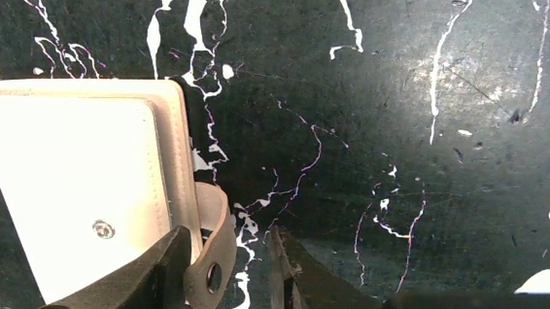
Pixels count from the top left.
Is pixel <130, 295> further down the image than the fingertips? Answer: yes
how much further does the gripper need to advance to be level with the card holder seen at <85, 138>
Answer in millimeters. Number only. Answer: 23
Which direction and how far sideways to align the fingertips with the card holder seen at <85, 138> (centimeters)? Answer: left by 4.8
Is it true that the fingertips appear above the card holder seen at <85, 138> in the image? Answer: no
